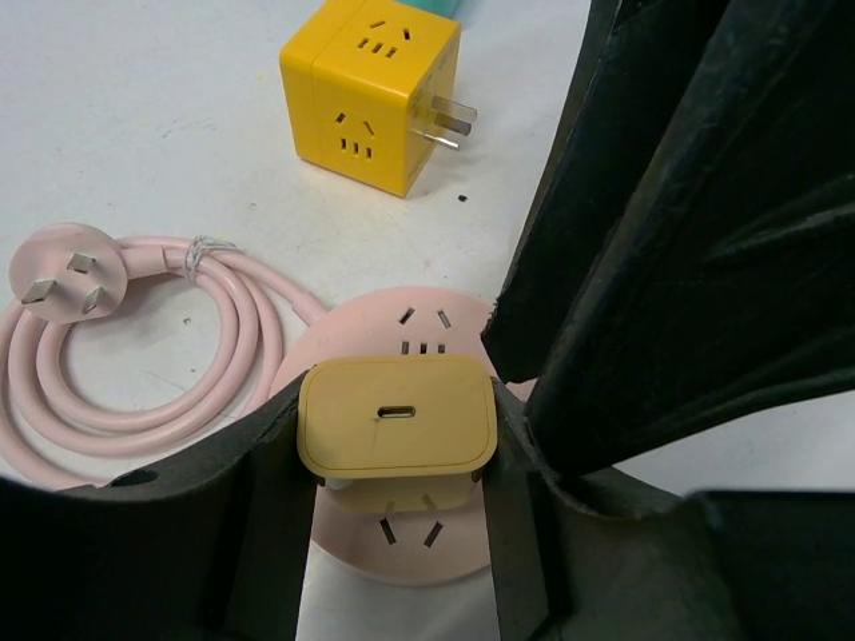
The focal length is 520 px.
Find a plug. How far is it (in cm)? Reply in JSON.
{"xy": [369, 67], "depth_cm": 20.8}
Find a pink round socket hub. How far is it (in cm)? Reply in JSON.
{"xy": [422, 548], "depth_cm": 15.5}
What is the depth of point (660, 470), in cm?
19.8
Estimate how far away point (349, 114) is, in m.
0.219
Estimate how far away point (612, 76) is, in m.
0.088
